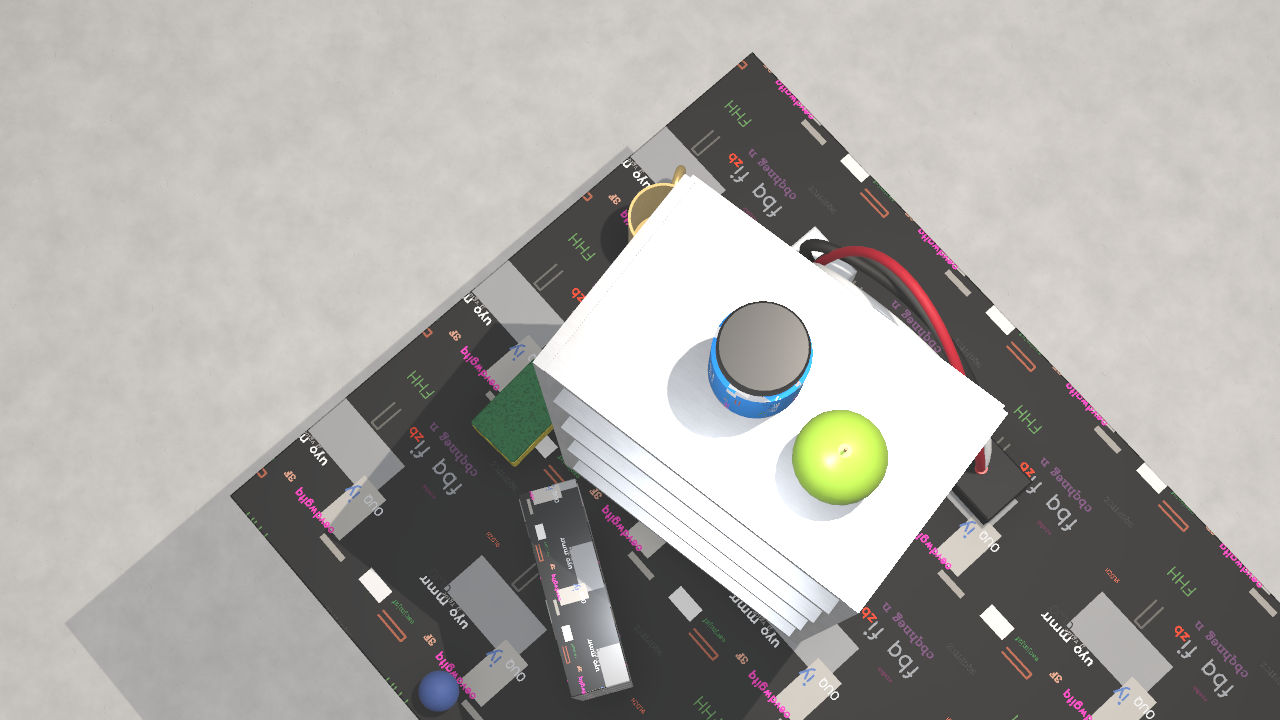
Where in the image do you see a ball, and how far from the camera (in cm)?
[438,691], 180.7 cm

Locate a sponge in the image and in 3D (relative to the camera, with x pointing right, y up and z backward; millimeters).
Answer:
(516,417), at (-134, -62, -1872)

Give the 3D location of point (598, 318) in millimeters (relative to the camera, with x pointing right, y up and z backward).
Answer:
(-33, 33, -1363)

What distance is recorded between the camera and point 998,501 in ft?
6.084

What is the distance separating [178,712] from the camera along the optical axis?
2.673 meters

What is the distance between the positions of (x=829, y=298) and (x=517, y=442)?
591mm

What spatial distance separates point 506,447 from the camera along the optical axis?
1866 millimetres

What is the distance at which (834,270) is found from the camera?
185.0 cm

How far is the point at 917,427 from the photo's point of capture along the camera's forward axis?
52.94 inches

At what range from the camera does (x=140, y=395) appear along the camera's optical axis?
2.775 metres

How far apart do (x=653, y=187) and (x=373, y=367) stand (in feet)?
3.457

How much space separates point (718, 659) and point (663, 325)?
23.91 inches

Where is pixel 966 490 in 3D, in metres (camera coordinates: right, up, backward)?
(0.351, -0.140, -1.857)

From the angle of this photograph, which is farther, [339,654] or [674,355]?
[339,654]

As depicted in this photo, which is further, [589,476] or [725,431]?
[589,476]

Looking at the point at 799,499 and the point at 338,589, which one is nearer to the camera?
the point at 799,499

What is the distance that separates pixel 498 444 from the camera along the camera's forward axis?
1.866 metres

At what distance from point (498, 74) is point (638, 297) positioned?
5.226 feet

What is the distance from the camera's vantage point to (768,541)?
4.354ft
